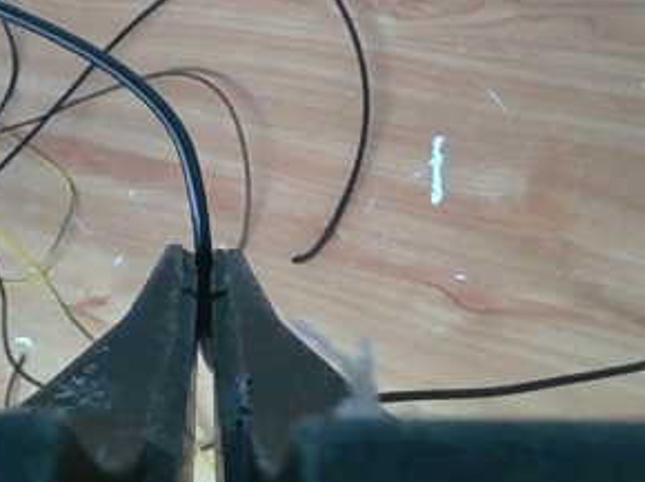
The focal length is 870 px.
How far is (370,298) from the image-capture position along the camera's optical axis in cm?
32.9

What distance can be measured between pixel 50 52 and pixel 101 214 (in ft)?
0.303

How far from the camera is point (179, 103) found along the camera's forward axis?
374 millimetres

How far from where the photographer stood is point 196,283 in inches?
5.01

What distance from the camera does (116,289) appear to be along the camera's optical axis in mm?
367

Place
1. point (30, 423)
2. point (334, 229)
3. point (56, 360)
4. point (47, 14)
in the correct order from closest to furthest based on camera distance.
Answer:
point (30, 423) → point (334, 229) → point (56, 360) → point (47, 14)

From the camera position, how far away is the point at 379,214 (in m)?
0.334

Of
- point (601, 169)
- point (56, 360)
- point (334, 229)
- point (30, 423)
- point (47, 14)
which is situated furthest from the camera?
point (47, 14)

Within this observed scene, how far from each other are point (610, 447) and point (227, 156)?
332mm

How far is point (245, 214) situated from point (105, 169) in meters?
0.074

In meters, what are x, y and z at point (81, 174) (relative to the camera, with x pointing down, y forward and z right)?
(-0.030, 0.385, -0.110)

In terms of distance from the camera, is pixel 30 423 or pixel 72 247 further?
pixel 72 247

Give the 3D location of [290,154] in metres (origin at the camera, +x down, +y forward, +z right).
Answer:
(-0.035, 0.351, -0.014)

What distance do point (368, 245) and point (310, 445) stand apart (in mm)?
299

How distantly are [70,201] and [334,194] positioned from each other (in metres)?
0.126

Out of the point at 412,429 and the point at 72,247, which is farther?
the point at 72,247

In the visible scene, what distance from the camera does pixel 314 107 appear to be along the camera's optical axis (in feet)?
1.152

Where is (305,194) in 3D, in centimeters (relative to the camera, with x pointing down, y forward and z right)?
(-1.9, 34.5, -0.7)

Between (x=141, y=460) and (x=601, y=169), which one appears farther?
(x=601, y=169)

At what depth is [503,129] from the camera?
1.063ft

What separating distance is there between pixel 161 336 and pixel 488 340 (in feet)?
0.740

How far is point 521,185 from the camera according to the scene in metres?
0.318

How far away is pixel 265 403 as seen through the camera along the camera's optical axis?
0.273 ft
